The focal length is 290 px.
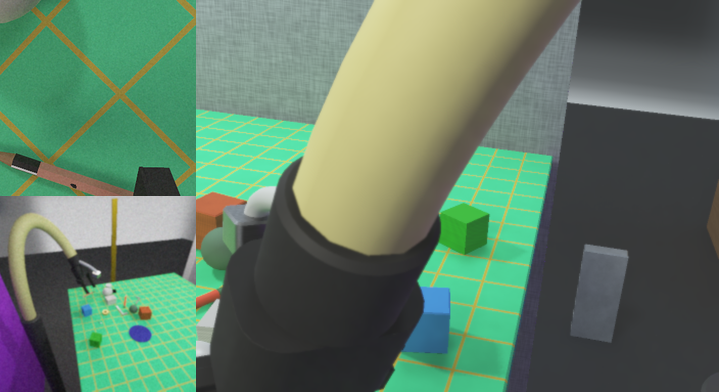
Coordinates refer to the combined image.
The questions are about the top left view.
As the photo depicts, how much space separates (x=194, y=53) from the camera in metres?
0.133

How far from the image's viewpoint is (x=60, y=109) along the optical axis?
0.137 meters

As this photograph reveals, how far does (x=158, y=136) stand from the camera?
139 millimetres

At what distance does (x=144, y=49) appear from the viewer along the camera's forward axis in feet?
0.435

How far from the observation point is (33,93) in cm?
13.5

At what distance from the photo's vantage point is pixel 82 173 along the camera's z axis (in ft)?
0.464

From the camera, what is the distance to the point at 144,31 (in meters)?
0.131
